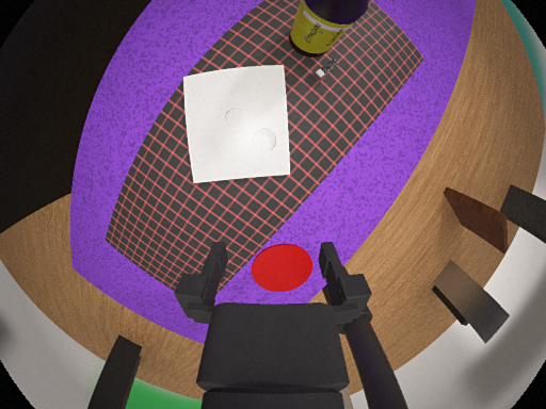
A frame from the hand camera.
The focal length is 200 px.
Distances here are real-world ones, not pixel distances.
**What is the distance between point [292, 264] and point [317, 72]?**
27.7 cm

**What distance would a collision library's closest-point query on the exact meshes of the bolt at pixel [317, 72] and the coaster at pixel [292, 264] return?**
23.3 cm

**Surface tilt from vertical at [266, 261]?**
90°

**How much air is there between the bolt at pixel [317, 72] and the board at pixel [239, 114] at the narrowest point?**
3.5 cm

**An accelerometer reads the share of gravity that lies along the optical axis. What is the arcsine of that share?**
69°

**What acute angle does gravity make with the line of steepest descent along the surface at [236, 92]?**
90°

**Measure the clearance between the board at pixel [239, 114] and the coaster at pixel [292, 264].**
10.6 cm

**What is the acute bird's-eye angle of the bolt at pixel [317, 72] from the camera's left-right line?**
43°

